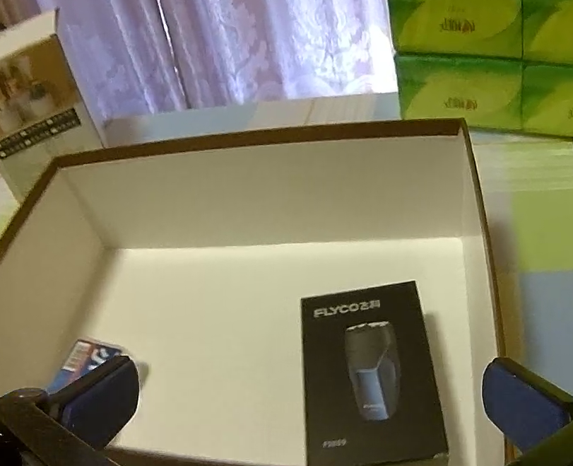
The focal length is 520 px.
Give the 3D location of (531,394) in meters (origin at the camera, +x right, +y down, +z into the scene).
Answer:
(0.051, 0.034, 0.097)

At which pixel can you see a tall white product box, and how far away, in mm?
(27, 106), 522 mm

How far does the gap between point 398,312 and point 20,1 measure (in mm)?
1481

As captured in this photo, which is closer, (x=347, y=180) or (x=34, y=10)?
(x=347, y=180)

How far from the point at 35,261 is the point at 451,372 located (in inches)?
12.76

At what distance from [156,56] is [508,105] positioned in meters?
1.222

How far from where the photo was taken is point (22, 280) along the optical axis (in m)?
0.372

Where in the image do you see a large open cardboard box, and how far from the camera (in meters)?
(270,198), 0.415 meters

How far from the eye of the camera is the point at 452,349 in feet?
1.131

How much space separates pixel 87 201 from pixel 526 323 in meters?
0.378

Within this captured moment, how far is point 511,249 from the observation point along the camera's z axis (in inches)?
15.54

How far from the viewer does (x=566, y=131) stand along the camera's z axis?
46.4cm

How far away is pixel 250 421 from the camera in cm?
33.8

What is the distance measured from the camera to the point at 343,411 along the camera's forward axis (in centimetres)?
28.6

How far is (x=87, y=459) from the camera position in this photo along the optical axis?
69 mm

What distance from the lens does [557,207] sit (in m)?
0.415

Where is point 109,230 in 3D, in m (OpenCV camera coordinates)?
(-0.165, -0.002, 0.472)

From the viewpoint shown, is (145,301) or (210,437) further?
(145,301)

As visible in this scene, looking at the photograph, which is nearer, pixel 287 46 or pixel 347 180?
pixel 347 180

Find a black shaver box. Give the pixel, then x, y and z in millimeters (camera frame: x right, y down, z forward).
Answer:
[373,370], at (51, 81, 298)
